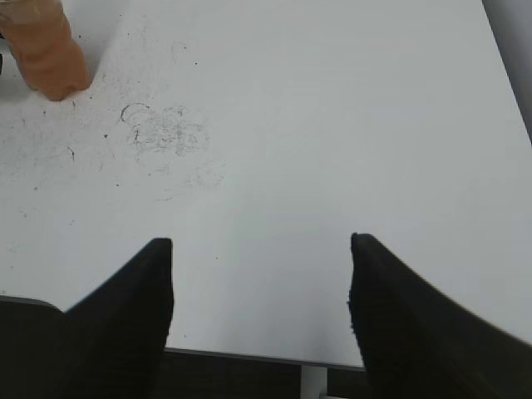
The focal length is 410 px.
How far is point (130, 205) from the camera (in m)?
0.36
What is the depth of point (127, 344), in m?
0.08
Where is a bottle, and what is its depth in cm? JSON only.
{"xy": [34, 25], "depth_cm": 33.2}
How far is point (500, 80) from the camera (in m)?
0.47
